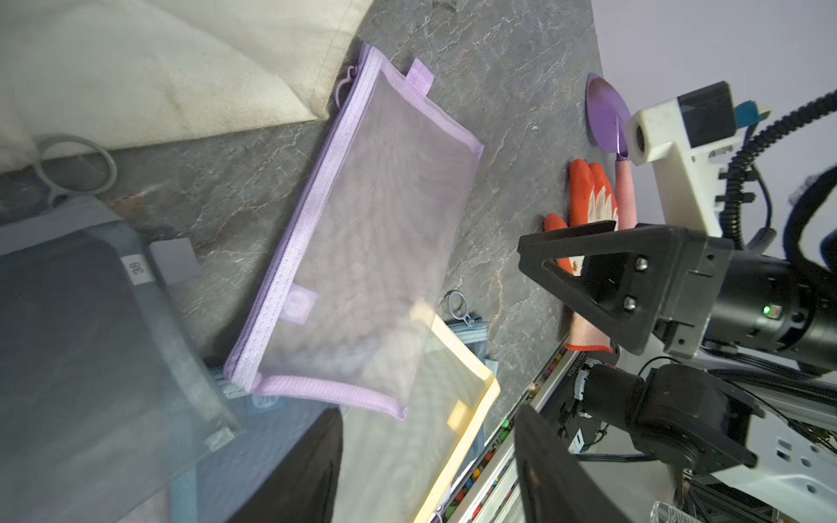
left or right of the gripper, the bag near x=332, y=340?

Looks like left.

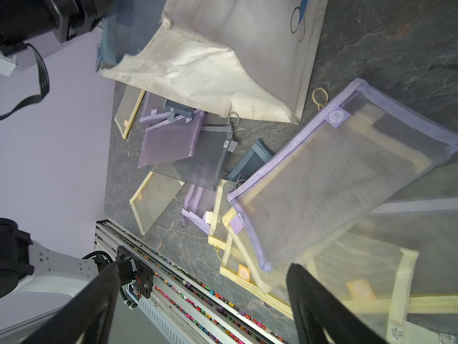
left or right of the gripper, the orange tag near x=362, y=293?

Looks like right.

